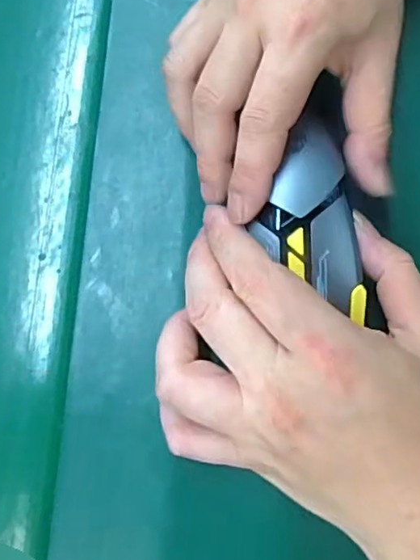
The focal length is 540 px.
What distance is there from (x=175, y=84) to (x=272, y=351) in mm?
123

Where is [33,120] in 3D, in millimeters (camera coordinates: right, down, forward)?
(-95, -88, 288)

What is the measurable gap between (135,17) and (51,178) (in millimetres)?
100

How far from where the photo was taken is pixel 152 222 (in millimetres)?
277

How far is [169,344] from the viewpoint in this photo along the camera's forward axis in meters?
0.242

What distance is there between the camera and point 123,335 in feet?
0.897

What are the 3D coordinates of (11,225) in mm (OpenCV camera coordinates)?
(-102, -31, 287)

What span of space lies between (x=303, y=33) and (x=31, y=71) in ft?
0.536

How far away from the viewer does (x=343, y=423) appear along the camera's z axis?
0.706ft

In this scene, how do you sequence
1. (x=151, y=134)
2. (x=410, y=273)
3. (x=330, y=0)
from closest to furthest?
(x=330, y=0) < (x=410, y=273) < (x=151, y=134)

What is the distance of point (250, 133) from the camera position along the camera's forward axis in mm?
217

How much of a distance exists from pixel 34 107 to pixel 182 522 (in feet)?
0.709

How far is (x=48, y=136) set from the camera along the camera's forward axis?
0.945 feet

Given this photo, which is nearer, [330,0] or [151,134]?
[330,0]

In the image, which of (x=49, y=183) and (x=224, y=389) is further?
(x=49, y=183)

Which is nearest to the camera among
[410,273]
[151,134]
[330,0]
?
[330,0]

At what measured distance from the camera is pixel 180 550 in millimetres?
270

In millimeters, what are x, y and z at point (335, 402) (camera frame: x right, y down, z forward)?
(47, 43, 214)

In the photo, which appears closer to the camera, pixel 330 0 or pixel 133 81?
pixel 330 0

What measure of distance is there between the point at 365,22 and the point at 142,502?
0.237 metres

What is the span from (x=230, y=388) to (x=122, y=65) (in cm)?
17.6

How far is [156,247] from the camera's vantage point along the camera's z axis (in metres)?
0.276

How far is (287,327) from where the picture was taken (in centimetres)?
21.9
